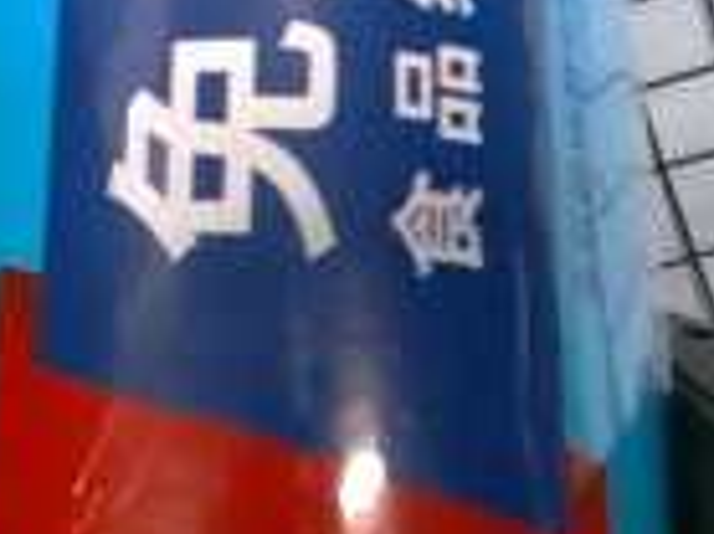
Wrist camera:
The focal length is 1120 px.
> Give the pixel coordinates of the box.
<300, 213>
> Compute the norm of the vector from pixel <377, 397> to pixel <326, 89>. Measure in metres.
0.018
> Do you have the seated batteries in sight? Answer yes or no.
no
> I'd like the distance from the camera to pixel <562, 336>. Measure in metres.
0.068
